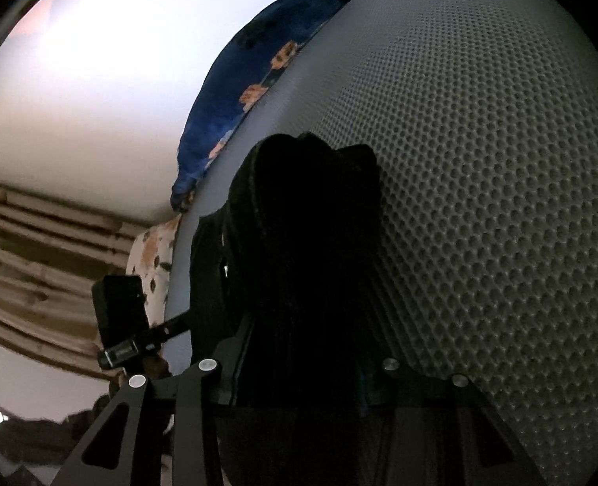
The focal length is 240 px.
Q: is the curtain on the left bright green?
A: no, it's brownish beige
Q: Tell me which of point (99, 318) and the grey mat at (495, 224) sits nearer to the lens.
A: grey mat at (495, 224)
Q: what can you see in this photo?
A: there's a dark cloth-like item, a textured surface, some patterned fabric, a curtain, a wall, the gripper's jaws and another black device off to the left.
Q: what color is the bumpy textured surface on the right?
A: it's dark grey.
